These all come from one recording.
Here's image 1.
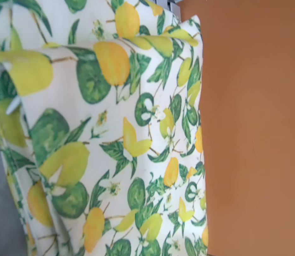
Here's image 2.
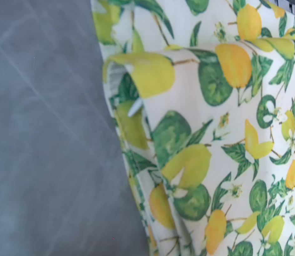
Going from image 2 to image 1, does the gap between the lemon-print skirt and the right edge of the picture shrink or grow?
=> Grow.
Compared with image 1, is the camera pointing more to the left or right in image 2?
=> Left.
